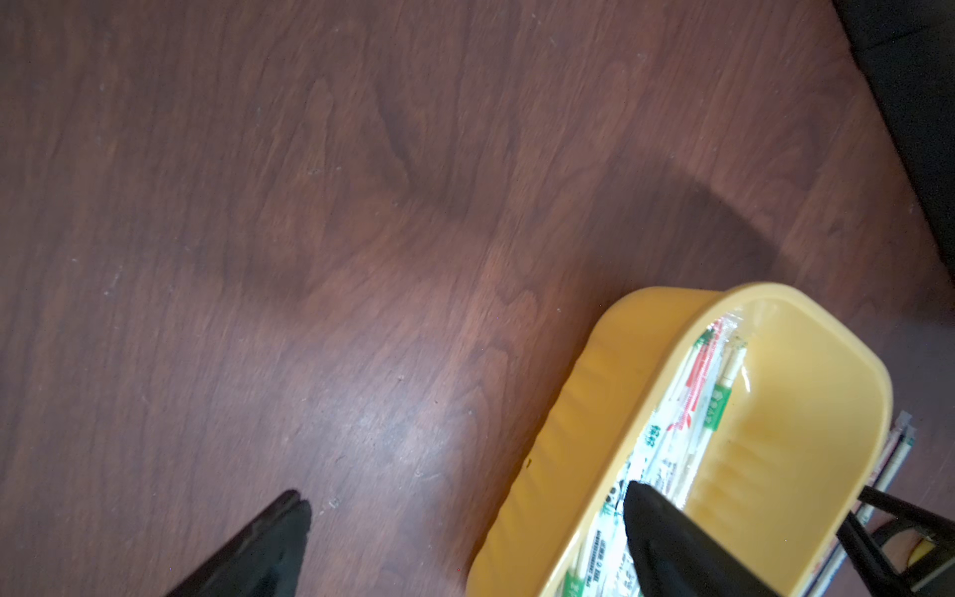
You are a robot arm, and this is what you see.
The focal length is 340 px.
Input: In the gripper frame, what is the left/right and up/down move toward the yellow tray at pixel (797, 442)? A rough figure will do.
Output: 8 inches right, 3 inches down.
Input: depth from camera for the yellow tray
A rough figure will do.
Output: 8 inches.
